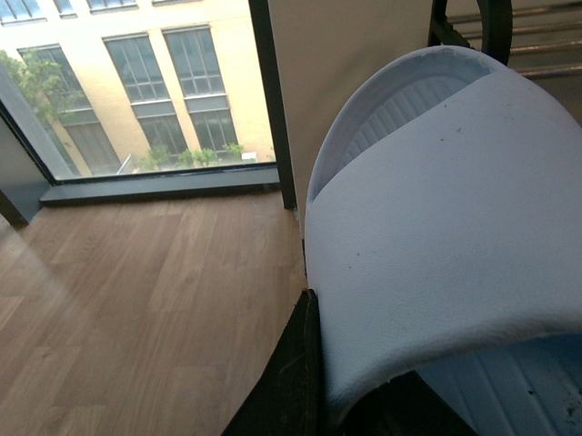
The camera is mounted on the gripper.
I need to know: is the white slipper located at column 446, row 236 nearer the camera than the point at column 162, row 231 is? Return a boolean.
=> true
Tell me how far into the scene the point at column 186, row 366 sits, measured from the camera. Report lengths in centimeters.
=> The depth of the point at column 186, row 366 is 69.9 centimeters.
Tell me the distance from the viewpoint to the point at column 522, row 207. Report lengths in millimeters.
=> Looking through the camera, the point at column 522, row 207 is about 65 millimeters away.
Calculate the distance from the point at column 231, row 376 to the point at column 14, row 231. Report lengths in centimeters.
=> The vector from the point at column 231, row 376 to the point at column 14, row 231 has a length of 91.2 centimeters.
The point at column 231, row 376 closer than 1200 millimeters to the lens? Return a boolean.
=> true
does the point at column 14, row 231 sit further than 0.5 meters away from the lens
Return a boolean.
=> true
